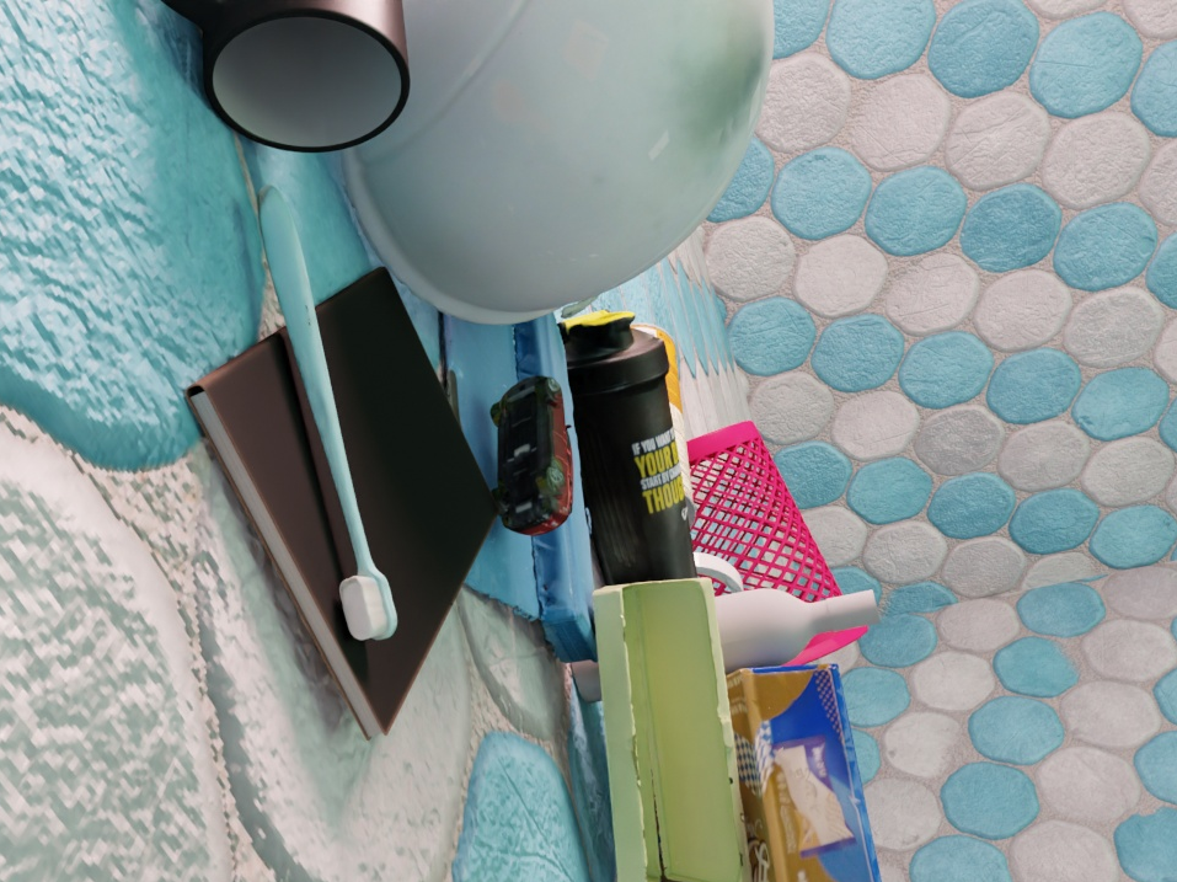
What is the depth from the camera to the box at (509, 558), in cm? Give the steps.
Opposite edges: (531, 321), (562, 660)
True size parallel to the image plane: about 20.7 cm
Size in pixels = sqrt((562 - 531)^2 + (660 - 321)^2) = 340 px
Focal length: about 1130 px
Distance = focal length * true size / size in pixels = 1130 * 20.7 / 340 = 68.8 cm
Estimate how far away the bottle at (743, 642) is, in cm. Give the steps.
Opposite edges: (570, 666), (878, 605)
True size parallel to the image plane: about 20.4 cm
Size in pixels = sqrt((878 - 570)^2 + (666 - 605)^2) = 314 px
Distance = focal length * true size / size in pixels = 1130 * 20.4 / 314 = 73.4 cm
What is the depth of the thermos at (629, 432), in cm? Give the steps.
Opposite edges: (609, 311), (646, 581)
True size parallel to the image plane: about 20.7 cm
Size in pixels = sqrt((646 - 609)^2 + (581 - 311)^2) = 273 px
Distance = focal length * true size / size in pixels = 1130 * 20.7 / 273 = 85.7 cm
